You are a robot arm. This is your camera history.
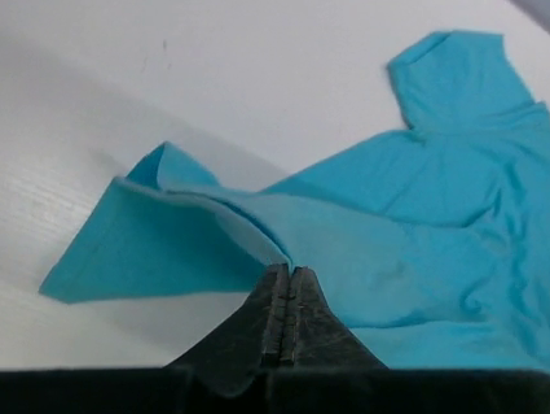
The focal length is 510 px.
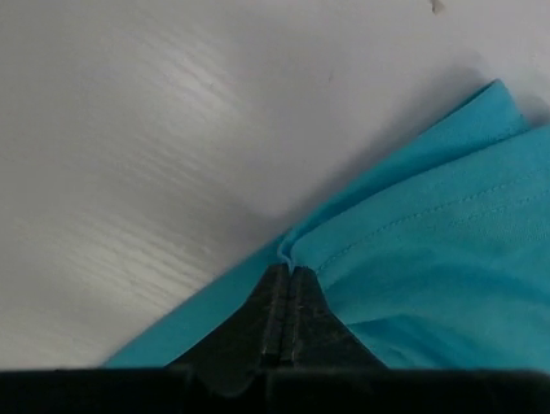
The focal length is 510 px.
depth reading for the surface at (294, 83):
15 cm.
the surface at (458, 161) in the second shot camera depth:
15 cm.
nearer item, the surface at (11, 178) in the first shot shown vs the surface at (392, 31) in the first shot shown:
The surface at (11, 178) in the first shot shown.
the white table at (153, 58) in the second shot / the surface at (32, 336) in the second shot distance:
10 cm.
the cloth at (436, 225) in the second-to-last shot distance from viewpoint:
53 cm.
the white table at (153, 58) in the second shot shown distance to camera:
15 cm.
